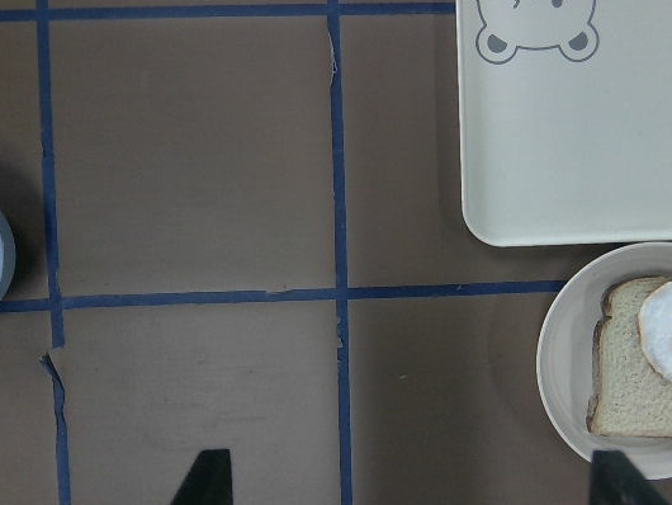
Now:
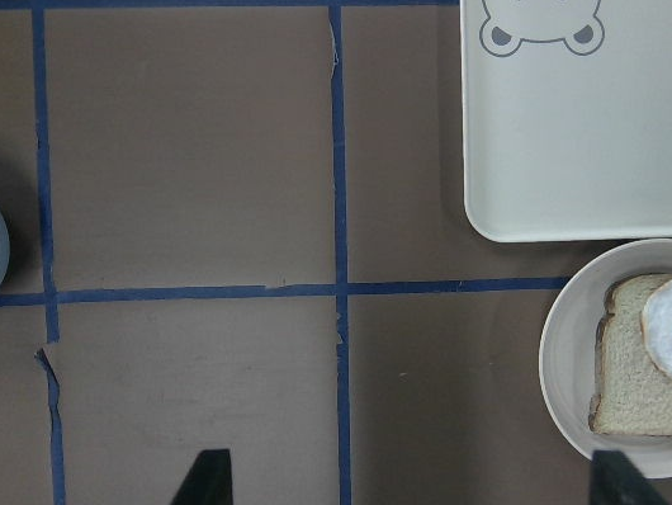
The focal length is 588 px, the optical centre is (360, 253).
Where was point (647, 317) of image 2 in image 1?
[643, 320]
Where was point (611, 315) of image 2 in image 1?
[608, 317]
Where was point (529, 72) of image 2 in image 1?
[525, 79]
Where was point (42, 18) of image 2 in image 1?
[47, 29]
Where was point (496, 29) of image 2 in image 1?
[492, 37]
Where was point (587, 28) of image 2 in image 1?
[582, 35]
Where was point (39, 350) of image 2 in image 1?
[45, 355]
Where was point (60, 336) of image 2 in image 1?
[65, 342]
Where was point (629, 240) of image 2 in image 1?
[626, 243]
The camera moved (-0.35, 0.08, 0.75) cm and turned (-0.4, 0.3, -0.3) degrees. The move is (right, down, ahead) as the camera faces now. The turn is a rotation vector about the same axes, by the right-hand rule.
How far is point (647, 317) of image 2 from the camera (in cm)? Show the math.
In image 1: (643, 320)
Lens distortion: small
Without the rotation = (643, 320) rotated by (0.4, -0.3, 0.3) degrees = (639, 317)
Shift in x = 639 - 647 = -8 px, too small to triangulate
Estimated depth: about 48.3 cm
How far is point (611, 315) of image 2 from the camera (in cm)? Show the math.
In image 1: (608, 317)
Lens distortion: small
Without the rotation = (608, 317) rotated by (0.4, -0.3, 0.3) degrees = (604, 314)
Shift in x = 604 - 611 = -7 px, too small to triangulate
Estimated depth: about 48.9 cm
